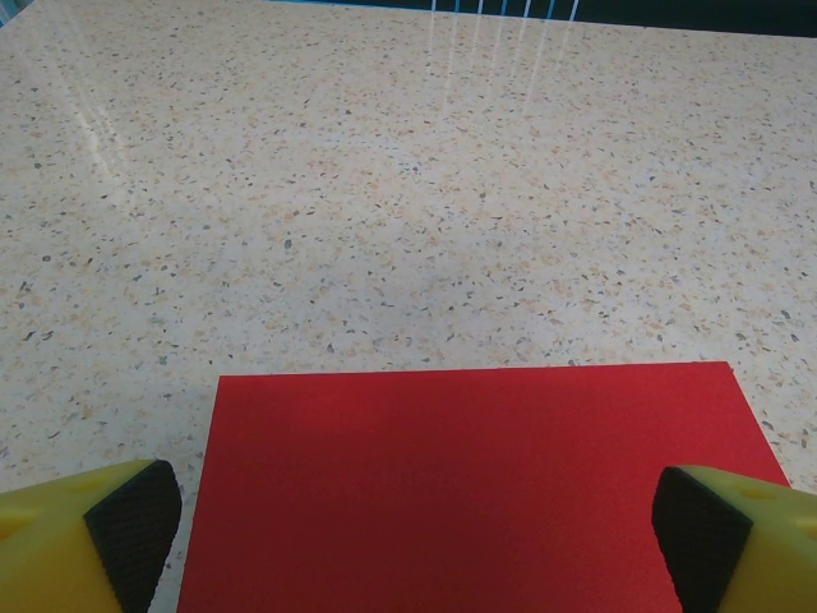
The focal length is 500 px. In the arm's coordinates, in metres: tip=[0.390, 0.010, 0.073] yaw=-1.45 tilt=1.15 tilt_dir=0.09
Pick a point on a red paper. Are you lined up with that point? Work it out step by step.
Red paper: pixel (461, 491)
Where the gripper would land, going straight down: (401, 562)
Offset right in the image ≈ 0.019 m
Offset up in the image ≈ 0.021 m
Image right, in the arm's axes = (cos(yaw), sin(yaw)) = (cos(-1.45), sin(-1.45)) = (0.121, -0.993)
Image up, in the arm's axes = (-sin(yaw), cos(yaw)) = (0.993, 0.121)
Move = offset right · image right + offset up · image up = 0.019 · (0.121, -0.993) + 0.021 · (0.993, 0.121) = (0.023, -0.016) m
Target = tip + move = (0.390, 0.010) + (0.023, -0.016) = (0.413, -0.006) m
Length of the move = √(0.023² + (-0.016)²) = 0.028 m
Lined up (within 0.02 m)? 0.028 ≥ 0.02, so no
